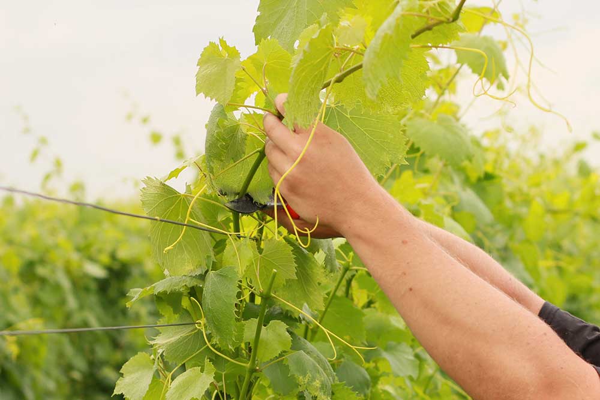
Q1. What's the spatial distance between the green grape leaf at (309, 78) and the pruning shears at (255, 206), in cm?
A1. 21.0 centimetres

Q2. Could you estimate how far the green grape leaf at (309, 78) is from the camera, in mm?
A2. 1230 millimetres

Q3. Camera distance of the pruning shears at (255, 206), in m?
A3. 1.377 metres

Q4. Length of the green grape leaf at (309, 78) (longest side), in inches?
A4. 4.3 inches

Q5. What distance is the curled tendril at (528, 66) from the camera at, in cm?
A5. 137.7 centimetres

